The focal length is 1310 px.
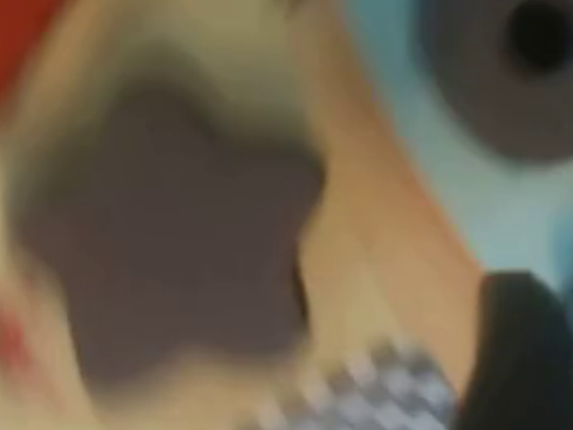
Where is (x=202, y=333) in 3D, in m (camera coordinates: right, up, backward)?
(-0.010, -0.014, -0.153)

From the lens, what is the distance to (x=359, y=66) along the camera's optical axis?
0.149 m

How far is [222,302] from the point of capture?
152mm

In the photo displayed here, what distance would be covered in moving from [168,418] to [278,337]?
16 mm

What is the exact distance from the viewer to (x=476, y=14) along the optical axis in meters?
0.143

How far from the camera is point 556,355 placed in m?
0.096

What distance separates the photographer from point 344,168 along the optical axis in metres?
0.150

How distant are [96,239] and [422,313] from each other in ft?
0.127

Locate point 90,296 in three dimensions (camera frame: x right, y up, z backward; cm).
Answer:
(-2.2, -0.9, -15.1)

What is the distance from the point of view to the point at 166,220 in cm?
14.9

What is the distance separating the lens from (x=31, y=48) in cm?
14.5

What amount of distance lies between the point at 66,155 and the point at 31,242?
11 millimetres

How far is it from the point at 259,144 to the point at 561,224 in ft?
0.121

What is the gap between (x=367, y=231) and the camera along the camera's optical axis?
0.498 ft

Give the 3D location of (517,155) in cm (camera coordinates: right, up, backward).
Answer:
(2.6, 0.7, -14.7)

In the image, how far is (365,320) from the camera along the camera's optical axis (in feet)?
0.507
